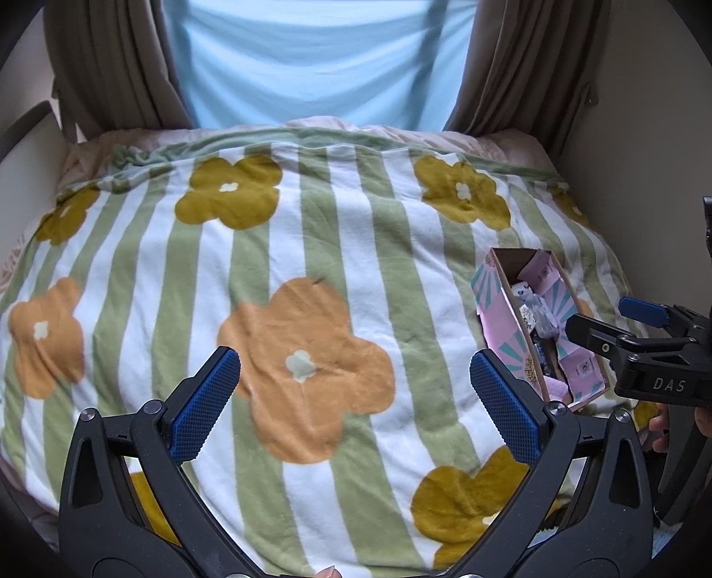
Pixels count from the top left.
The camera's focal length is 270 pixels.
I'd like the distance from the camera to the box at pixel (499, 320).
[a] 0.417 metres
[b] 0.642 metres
a
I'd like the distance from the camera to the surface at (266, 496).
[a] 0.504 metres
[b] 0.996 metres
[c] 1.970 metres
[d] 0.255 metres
d
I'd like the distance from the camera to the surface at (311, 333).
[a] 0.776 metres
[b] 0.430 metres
b
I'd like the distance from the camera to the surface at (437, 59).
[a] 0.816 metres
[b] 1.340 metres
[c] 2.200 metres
a
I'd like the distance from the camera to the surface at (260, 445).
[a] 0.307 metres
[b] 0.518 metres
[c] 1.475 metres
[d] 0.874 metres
a
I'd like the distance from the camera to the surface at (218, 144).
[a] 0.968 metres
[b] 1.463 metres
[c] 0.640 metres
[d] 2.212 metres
c
